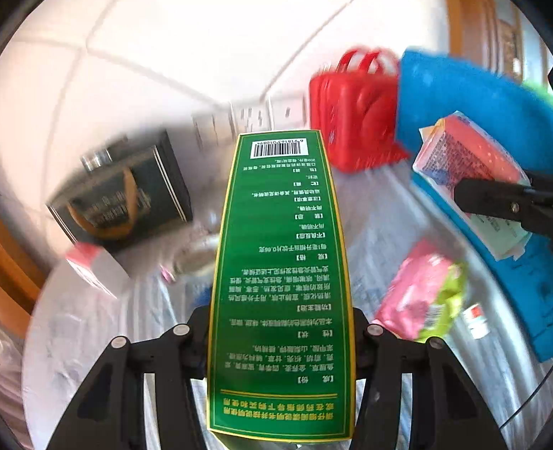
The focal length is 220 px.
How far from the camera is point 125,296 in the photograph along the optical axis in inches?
11.57

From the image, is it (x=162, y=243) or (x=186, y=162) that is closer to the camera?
(x=162, y=243)

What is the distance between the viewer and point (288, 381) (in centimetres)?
6.2

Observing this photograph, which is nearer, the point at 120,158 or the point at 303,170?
the point at 303,170

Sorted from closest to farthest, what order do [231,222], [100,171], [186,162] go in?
[231,222]
[100,171]
[186,162]

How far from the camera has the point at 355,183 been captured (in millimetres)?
453

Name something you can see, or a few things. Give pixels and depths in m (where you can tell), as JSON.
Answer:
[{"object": "dark gift bag", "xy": [122, 197], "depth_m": 0.311}, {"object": "red toy case", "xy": [351, 109], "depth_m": 0.356}, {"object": "blue crate", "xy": [490, 109]}, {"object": "long green box", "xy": [282, 261], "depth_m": 0.089}, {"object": "wall sockets", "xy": [247, 118], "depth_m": 0.431}]

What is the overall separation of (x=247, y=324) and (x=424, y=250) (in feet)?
0.980

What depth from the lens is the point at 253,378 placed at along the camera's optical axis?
6.4 cm

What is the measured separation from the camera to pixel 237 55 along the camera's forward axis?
34.0 cm

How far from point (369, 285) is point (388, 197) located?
0.219 m

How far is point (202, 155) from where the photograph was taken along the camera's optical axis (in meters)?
0.445

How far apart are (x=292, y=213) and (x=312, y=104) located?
0.417 m

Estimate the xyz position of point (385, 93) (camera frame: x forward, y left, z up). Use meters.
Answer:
(0.343, -0.215, 0.264)

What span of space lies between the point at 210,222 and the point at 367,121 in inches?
14.26

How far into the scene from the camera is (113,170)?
0.277 meters

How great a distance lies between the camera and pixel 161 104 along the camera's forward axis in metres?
0.343

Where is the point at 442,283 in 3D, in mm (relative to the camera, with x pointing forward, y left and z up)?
(232, -229, -77)
